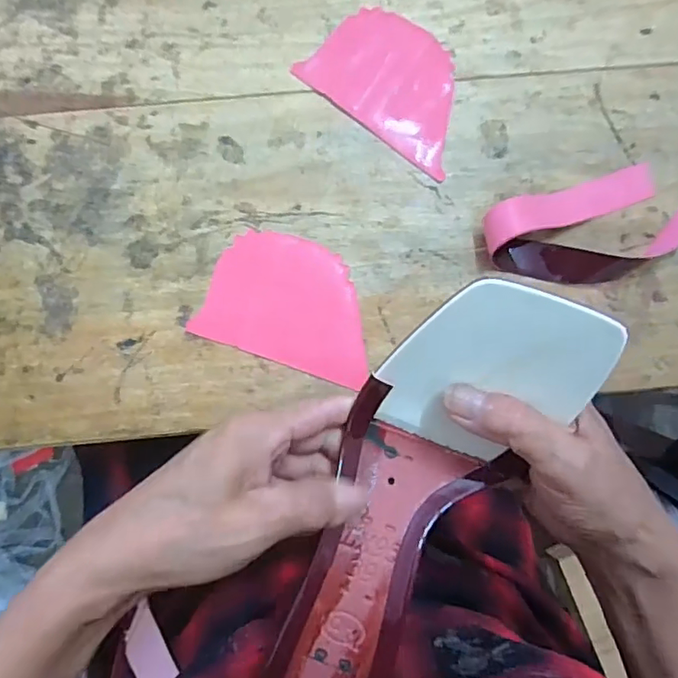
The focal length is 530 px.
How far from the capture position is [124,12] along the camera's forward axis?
0.397 meters

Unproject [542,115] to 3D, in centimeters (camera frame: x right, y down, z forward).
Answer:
(15.1, -16.7, 41.0)

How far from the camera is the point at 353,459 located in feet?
0.893

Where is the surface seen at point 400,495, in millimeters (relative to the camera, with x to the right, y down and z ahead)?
(31, 80, 272)

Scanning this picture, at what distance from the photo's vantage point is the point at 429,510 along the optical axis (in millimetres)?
269

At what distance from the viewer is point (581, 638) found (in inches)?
16.32

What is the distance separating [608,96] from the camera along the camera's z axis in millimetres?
417

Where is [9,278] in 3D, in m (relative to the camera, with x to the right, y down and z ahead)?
(-0.231, -0.043, 0.361)

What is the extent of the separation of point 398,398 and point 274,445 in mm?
67

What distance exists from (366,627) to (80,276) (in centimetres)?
28.7

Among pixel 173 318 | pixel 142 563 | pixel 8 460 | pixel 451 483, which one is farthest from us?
pixel 8 460

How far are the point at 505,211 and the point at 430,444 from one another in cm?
18.6

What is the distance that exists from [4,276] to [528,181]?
381mm

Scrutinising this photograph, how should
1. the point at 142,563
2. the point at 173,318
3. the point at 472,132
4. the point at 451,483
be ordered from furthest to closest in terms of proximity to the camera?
the point at 472,132 → the point at 173,318 → the point at 451,483 → the point at 142,563

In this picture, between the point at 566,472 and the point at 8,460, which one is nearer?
the point at 566,472

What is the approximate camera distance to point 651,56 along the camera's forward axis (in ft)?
1.390

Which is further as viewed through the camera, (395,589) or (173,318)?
(173,318)

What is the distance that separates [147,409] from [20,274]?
0.433 ft

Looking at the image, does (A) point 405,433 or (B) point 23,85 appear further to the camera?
(B) point 23,85

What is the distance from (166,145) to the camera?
0.384m

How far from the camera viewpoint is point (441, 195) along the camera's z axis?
39.3 centimetres

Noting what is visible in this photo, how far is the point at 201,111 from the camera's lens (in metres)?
0.390

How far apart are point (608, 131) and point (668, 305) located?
137 mm
